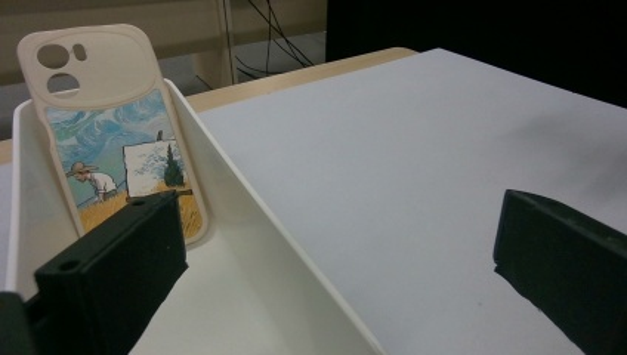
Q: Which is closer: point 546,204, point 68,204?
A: point 546,204
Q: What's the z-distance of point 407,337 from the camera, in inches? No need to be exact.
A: 7 inches
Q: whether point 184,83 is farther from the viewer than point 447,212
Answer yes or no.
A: yes
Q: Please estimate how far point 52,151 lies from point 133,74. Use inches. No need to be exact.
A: 3 inches
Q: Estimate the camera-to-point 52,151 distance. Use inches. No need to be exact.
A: 8 inches
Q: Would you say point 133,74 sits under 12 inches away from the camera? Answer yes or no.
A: yes
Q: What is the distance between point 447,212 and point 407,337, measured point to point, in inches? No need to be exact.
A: 5 inches
